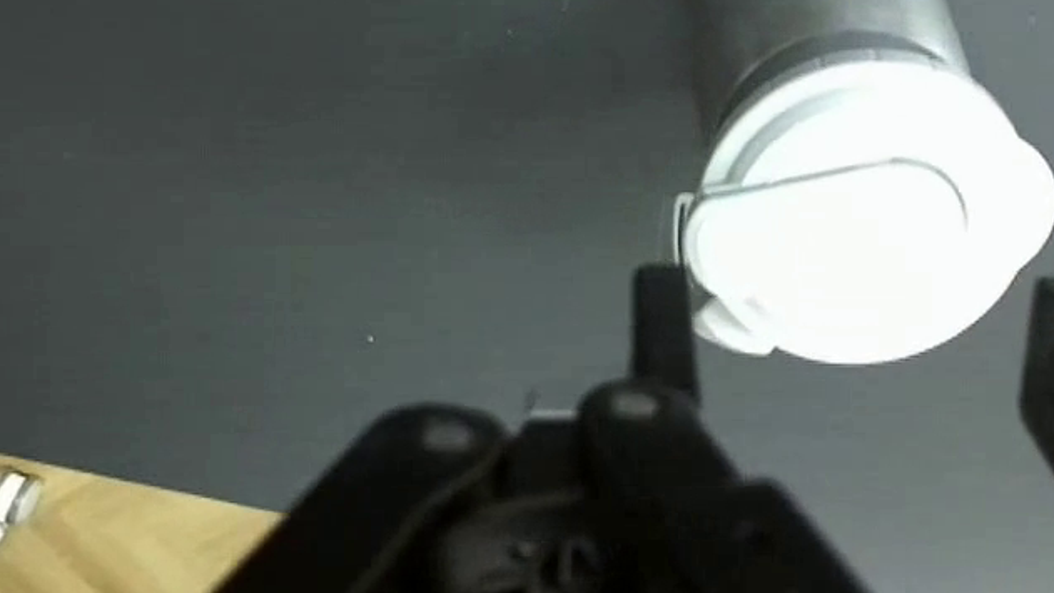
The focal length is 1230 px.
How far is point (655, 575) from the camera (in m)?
0.100
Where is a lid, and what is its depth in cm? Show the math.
Position in the image: (872, 207)
Opposite edges: (701, 188), (1049, 232)
Span in the image = sqrt((1049 - 701)^2 + (232 - 188)^2) = 351 px
True span ≈ 9.1 cm
Distance = focal length * true span / span in the image = 1230 * 9.1 / 351 = 31.9 cm
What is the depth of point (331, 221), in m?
0.596
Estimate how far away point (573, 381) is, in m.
0.635
